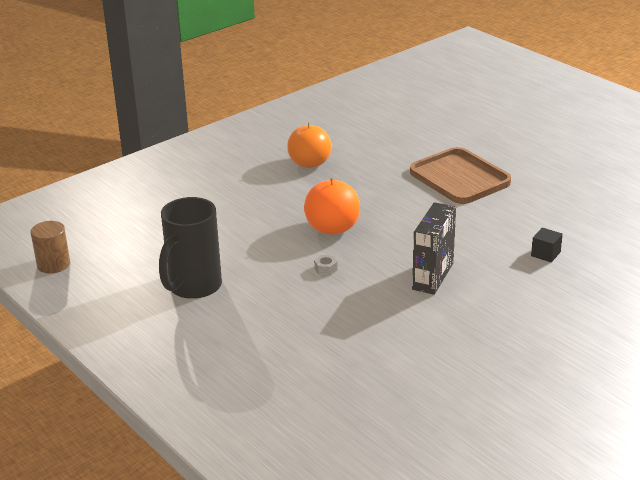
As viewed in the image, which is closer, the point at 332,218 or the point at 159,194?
the point at 332,218

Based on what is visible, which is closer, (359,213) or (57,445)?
(359,213)

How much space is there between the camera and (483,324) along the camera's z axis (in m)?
1.346

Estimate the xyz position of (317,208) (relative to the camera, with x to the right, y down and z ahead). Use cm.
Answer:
(-0.3, -4.1, 148.0)

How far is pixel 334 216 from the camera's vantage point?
147.7cm

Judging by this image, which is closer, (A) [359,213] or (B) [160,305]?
(B) [160,305]

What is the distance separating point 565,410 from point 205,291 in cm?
45.7

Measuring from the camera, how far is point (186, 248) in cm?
136.3

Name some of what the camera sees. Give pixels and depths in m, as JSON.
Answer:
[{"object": "tray", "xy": [460, 175], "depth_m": 1.637}, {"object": "block", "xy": [546, 244], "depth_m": 1.443}]

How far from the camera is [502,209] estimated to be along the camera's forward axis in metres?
1.563

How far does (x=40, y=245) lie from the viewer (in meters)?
1.432

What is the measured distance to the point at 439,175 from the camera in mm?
1639

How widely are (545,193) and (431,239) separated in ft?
1.009

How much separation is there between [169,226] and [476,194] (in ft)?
1.497

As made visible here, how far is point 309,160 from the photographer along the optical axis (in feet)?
5.385

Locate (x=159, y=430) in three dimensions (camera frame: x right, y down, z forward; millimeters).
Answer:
(-169, 200, 1204)

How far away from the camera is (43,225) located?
1451 mm

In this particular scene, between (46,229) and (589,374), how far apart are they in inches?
27.02
